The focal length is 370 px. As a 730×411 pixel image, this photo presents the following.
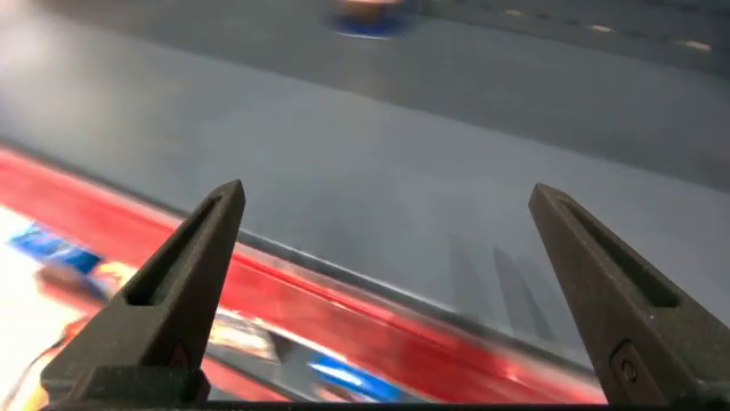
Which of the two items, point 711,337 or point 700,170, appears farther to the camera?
point 700,170

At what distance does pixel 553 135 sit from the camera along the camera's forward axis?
0.226m

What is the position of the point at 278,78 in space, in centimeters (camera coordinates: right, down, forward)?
(-6.0, -9.0, 26.4)

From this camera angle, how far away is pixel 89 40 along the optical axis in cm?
29.7

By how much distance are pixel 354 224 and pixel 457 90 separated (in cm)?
13.0

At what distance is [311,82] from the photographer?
0.853 feet

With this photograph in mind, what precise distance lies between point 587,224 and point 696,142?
0.191 metres

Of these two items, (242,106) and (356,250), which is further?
(242,106)

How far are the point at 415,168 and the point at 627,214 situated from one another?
0.362ft

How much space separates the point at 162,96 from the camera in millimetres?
250

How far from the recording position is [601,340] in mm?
87

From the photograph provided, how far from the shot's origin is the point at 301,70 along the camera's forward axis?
27.0 centimetres

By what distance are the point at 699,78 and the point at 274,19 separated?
0.327 metres

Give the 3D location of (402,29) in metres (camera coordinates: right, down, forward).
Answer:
(0.032, -0.143, 0.303)

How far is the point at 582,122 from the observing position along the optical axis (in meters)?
0.233

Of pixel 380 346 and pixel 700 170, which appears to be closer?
pixel 380 346

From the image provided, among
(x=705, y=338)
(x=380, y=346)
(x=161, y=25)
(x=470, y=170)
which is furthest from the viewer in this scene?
(x=161, y=25)

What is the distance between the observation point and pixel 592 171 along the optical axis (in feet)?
0.680

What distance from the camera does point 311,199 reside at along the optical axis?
0.194 m

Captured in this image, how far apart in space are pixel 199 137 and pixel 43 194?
0.092 meters

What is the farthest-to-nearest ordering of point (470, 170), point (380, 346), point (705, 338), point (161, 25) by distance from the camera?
point (161, 25)
point (470, 170)
point (380, 346)
point (705, 338)

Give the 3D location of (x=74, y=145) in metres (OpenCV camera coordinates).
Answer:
(-0.171, -0.035, 0.220)

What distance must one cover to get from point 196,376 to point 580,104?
0.877ft
